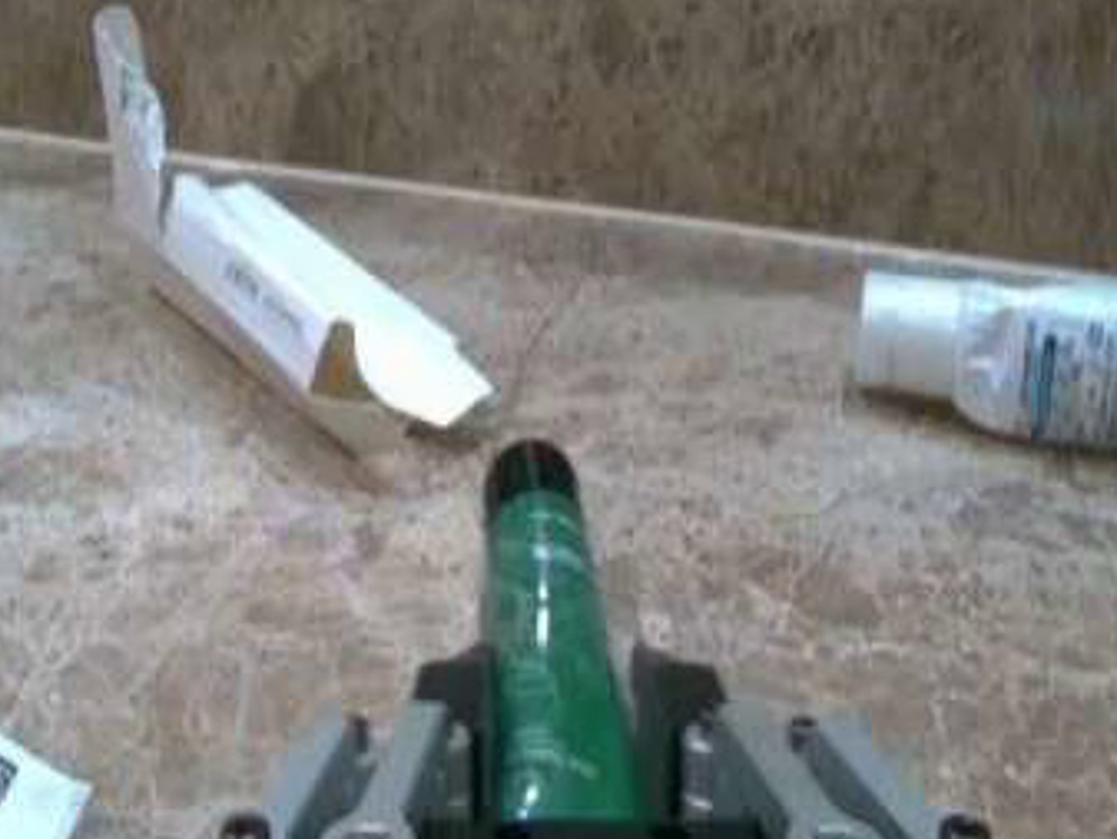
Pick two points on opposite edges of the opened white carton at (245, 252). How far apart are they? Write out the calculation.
True span ≈ 14.4 cm
Edges: (104, 111), (418, 425)
Apparent span = √((418 − 104)² + (425 − 111)²) = 444 px
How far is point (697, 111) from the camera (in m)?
0.424
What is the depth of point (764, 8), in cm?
40.7
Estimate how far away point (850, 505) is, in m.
0.290
